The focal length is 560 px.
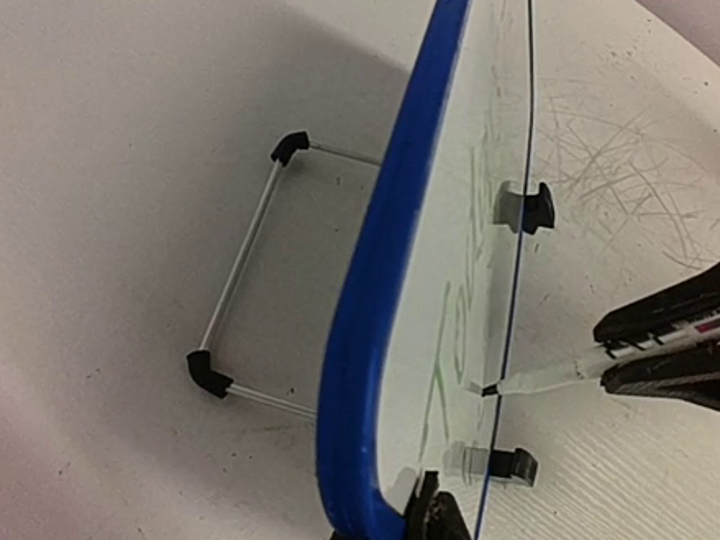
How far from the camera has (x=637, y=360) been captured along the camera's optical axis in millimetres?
146

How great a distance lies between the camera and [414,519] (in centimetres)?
8.1

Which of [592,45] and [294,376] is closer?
[294,376]

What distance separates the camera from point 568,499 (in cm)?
26.6

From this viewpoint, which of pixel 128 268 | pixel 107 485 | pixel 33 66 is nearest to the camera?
pixel 107 485

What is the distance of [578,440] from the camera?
28.4 cm

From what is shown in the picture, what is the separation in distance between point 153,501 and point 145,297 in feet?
0.33

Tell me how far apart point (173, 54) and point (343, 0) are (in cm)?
15.4

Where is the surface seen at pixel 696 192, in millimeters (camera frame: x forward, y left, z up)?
(409, -283, 62)

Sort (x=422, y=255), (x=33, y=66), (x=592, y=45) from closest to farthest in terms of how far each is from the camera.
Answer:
(x=422, y=255) → (x=33, y=66) → (x=592, y=45)

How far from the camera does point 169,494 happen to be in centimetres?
23.0

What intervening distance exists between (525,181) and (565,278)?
72mm

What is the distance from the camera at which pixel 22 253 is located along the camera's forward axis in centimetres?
26.4

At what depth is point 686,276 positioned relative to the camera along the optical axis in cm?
36.1

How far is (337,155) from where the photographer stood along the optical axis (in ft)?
1.12

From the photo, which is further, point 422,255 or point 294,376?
point 294,376

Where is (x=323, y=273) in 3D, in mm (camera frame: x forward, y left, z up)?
(301, 19, -2)

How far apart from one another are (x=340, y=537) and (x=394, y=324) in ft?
0.12

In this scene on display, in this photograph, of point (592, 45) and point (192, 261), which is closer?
point (192, 261)

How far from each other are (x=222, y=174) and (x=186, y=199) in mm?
27

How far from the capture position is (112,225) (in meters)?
0.28

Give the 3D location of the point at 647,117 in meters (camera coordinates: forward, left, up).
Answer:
(0.444, -0.258, 0.135)

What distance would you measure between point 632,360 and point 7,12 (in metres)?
0.46
